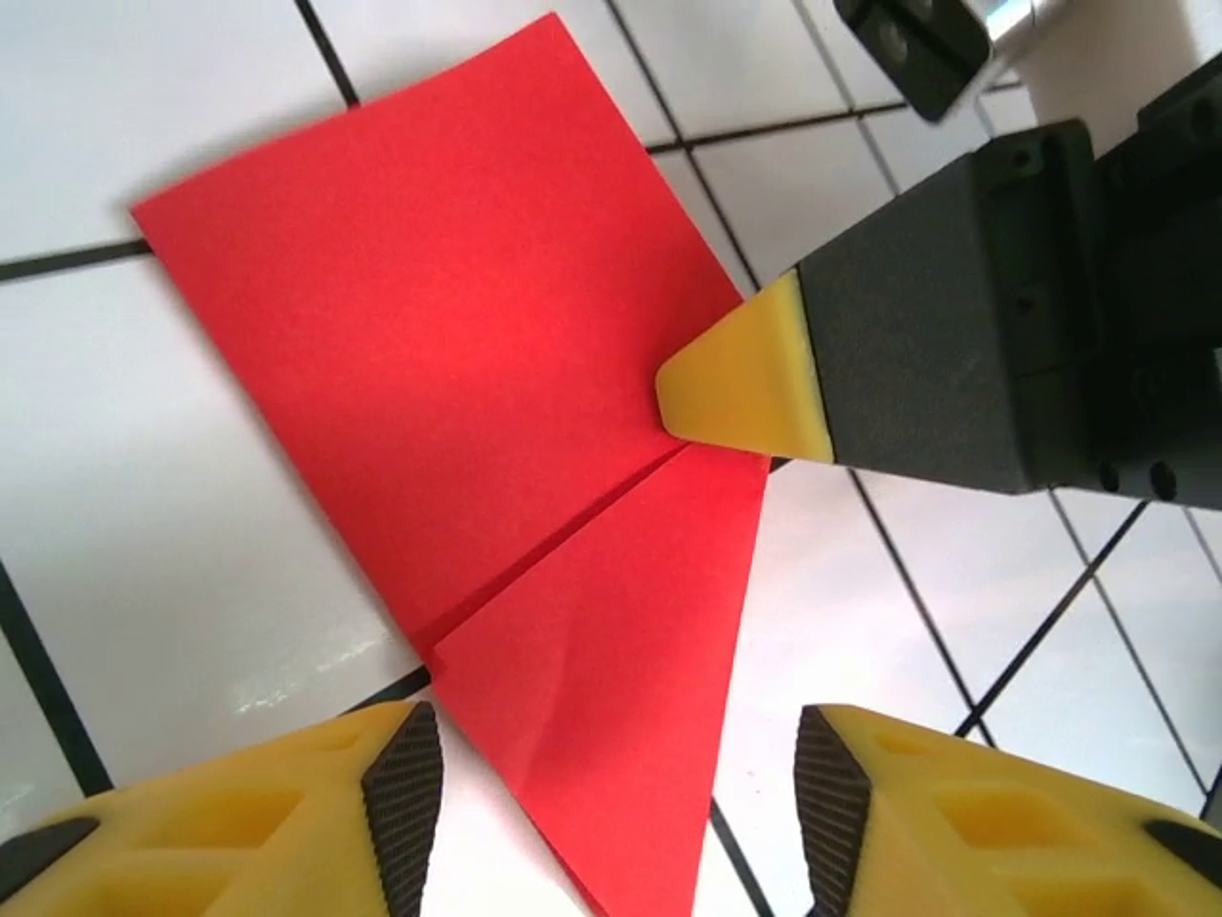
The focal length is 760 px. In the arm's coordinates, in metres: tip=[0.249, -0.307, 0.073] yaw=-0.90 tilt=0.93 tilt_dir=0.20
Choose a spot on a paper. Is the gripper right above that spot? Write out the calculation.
Paper: at (443, 281)
Spot straight below the gripper: (440, 733)
Error right in the picture ≈ -0.009 m
Error up in the picture ≈ 0.094 m
Picture right, in the arm's axes = (cos(yaw), sin(yaw)) = (cos(-0.90), sin(-0.90)) = (0.622, -0.783)
Picture up, in the arm's axes = (-sin(yaw), cos(yaw)) = (0.783, 0.622)
Move = error right · picture right + error up · picture up = -0.009 · (0.622, -0.783) + 0.094 · (0.783, 0.622) = (0.068, 0.066) m
Goal = tip + move = (0.249, -0.307) + (0.068, 0.066) = (0.317, -0.241) m
Distance to move = √(0.068² + 0.066²) = 0.095 m
Lined up (within 0.02 m)? 0.095 ≥ 0.02, so no
